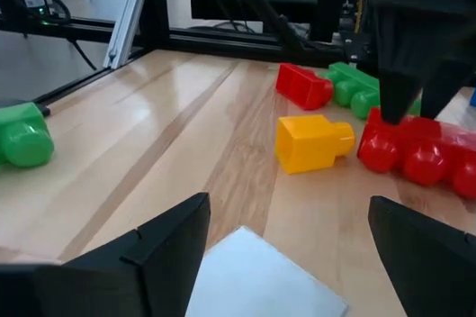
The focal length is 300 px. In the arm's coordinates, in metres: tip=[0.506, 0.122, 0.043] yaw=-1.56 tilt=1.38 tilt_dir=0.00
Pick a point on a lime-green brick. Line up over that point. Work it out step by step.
Lime-green brick: pixel (13, 141)
Spot straight below the gripper: (283, 268)
Gap right in the picture ≈ -0.170 m
Gap up in the picture ≈ 0.082 m
Picture right, in the arm's axes = (cos(yaw), sin(yaw)) = (cos(-1.56), sin(-1.56)) = (0.011, -1.000)
Picture up, in the arm's axes = (-sin(yaw), cos(yaw)) = (1.000, 0.011)
Move = gap right · picture right + gap up · picture up = -0.170 · (0.011, -1.000) + 0.082 · (1.000, 0.011) = (0.080, 0.171) m
Goal = tip + move = (0.506, 0.122) + (0.080, 0.171) = (0.586, 0.293) m
Length of the move = √(0.080² + 0.171²) = 0.189 m
Lined up before moving (within 0.02 m)? 0.189 ≥ 0.02, so no
